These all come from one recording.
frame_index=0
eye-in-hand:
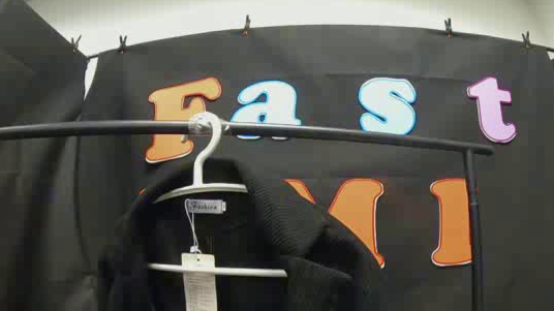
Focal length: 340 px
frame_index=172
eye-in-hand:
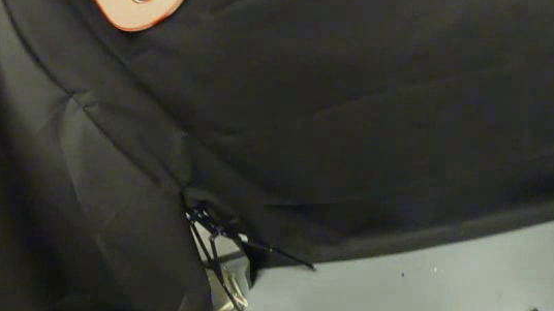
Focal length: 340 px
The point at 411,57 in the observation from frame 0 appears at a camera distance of 122 cm.
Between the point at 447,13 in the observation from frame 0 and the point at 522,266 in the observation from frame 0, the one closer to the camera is the point at 522,266 in the observation from frame 0.
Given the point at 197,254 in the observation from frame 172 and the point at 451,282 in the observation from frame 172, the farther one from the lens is the point at 197,254 in the observation from frame 172.
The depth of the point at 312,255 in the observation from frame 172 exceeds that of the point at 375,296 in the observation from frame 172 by 23 cm.
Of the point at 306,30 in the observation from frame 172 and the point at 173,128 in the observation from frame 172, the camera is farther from the point at 173,128 in the observation from frame 172.
